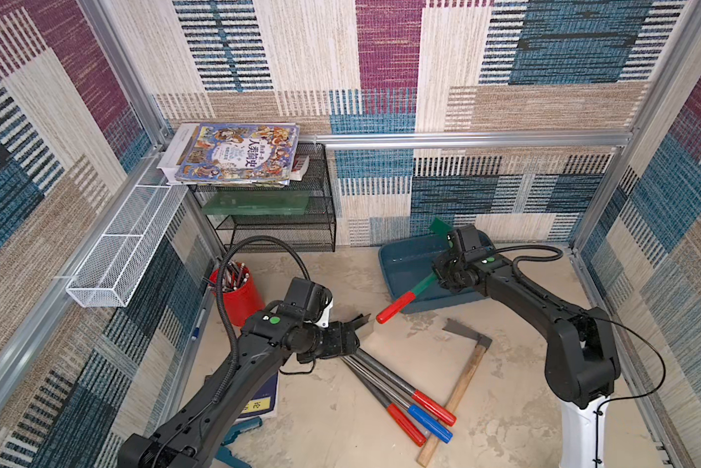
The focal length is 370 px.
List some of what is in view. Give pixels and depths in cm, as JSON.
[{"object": "wooden handle dark hoe", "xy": [483, 342], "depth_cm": 98.2}, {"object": "chrome hoe blue grip", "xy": [430, 423], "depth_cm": 82.1}, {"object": "green tray on shelf", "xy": [221, 202], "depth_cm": 101.0}, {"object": "teal plastic clamp tool", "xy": [226, 455], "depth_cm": 81.9}]
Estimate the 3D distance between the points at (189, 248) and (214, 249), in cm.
10.8
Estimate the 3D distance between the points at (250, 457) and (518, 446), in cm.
60.0
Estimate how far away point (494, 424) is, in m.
0.87
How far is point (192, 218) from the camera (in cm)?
111.3
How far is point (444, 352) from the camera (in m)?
0.99
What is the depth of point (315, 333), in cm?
68.0
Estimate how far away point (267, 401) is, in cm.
89.4
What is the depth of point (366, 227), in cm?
121.2
